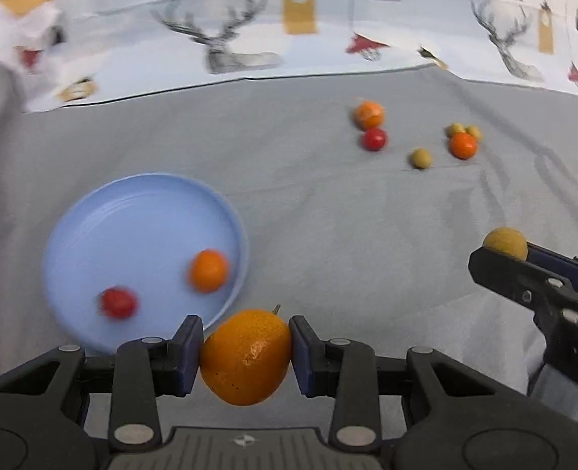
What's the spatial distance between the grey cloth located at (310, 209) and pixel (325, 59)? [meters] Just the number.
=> 0.31
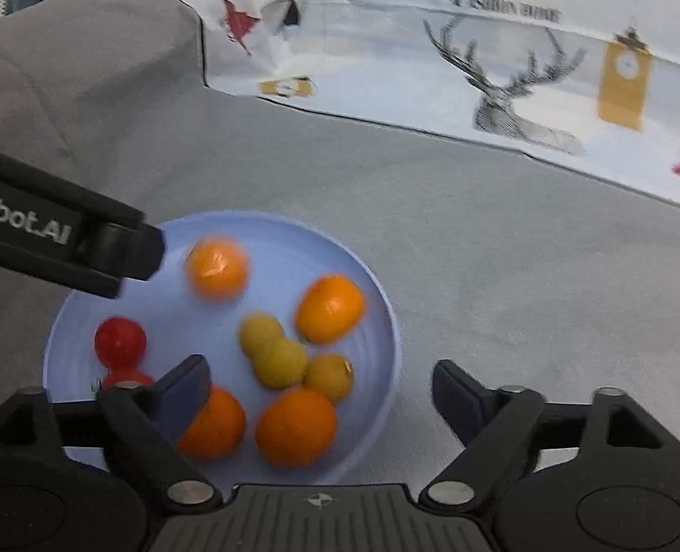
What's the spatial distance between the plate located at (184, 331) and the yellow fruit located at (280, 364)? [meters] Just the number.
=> 0.07
